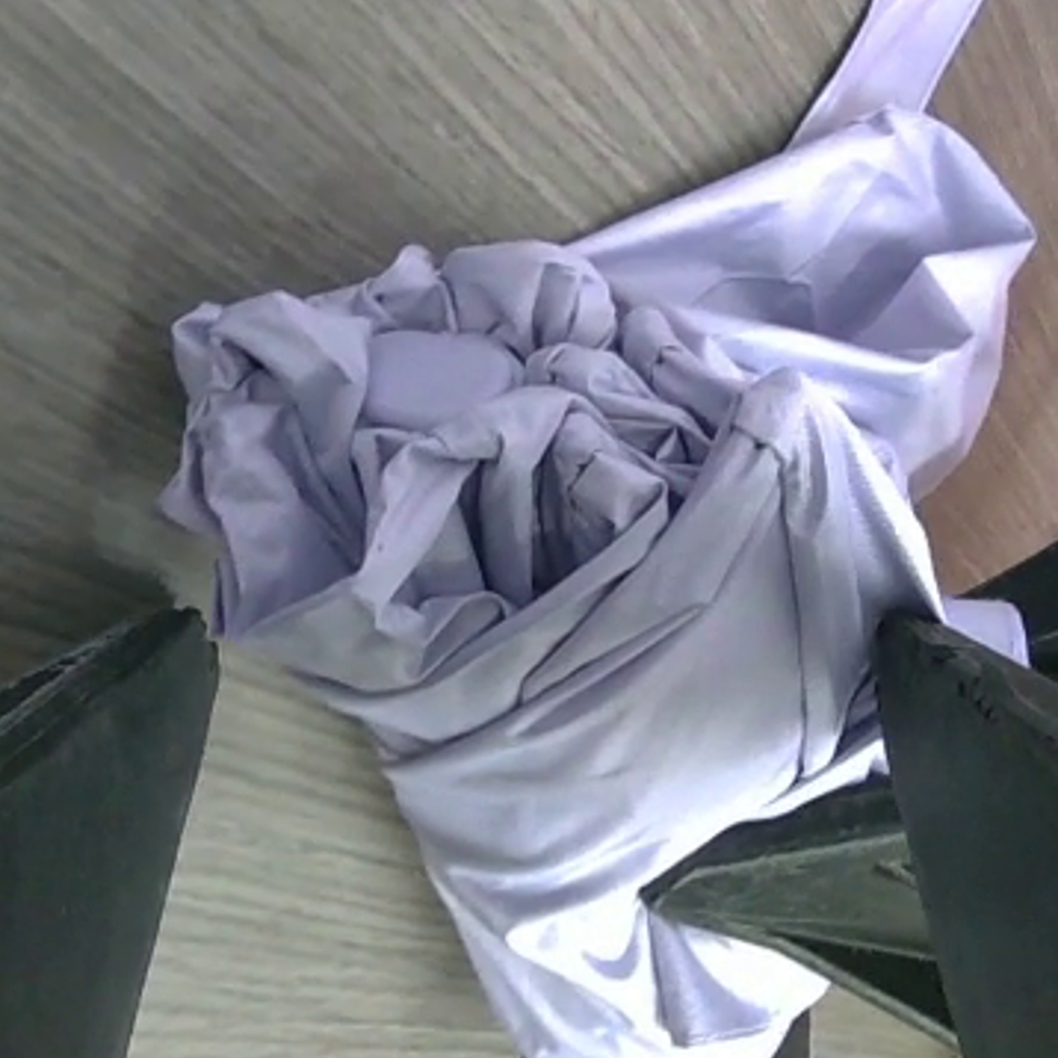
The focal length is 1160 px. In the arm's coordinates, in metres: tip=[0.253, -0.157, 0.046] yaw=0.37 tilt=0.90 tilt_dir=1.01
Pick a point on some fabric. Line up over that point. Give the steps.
Fabric: pixel (560, 512)
Going straight down, the gripper lands at: (541, 647)
Gap right in the picture ~ -0.001 m
Gap up in the picture ~ 0.020 m
Picture right, in the arm's axes = (cos(yaw), sin(yaw)) = (cos(0.37), sin(0.37)) = (0.932, 0.362)
Picture up, in the arm's axes = (-sin(yaw), cos(yaw)) = (-0.362, 0.932)
Move = gap right * picture right + gap up * picture up = -0.001 * (0.932, 0.362) + 0.020 * (-0.362, 0.932) = (-0.008, 0.018) m
Target = tip + move = (0.253, -0.157) + (-0.008, 0.018) = (0.245, -0.139) m
Distance to move = sqrt((-0.008)**2 + 0.018**2) = 0.01970 m
Lined up before moving (within 0.02 m)? 0.01970 < 0.02, so yes
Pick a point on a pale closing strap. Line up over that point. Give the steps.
Pale closing strap: pixel (923, 10)
Going straight down, the gripper lands at: (541, 647)
Gap right in the picture ~ 0.136 m
Gap up in the picture ~ 0.078 m
Picture right, in the arm's axes = (cos(yaw), sin(yaw)) = (cos(0.37), sin(0.37)) = (0.932, 0.362)
Picture up, in the arm's axes = (-sin(yaw), cos(yaw)) = (-0.362, 0.932)
Move = gap right * picture right + gap up * picture up = 0.136 * (0.932, 0.362) + 0.078 * (-0.362, 0.932) = (0.099, 0.122) m
Target = tip + move = (0.253, -0.157) + (0.099, 0.122) = (0.352, -0.035) m
Distance to move = sqrt(0.099**2 + 0.122**2) = 0.157 m
Lined up before moving (within 0.02 m)? 0.157 >= 0.02, so no
